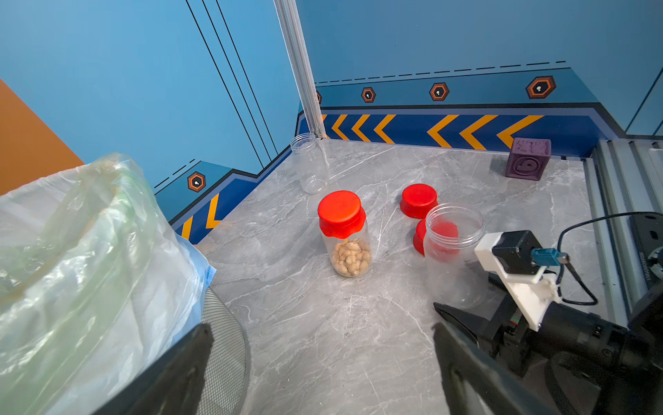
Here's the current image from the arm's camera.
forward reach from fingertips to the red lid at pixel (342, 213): 22.3 cm
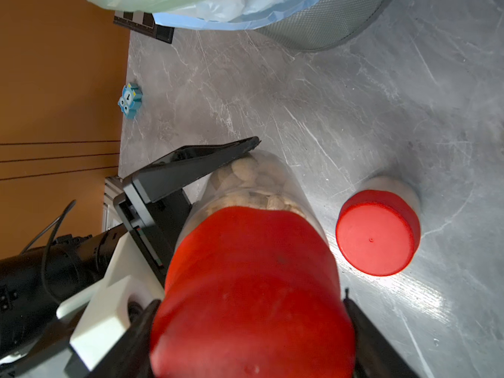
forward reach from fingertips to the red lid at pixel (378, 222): 11.6 cm
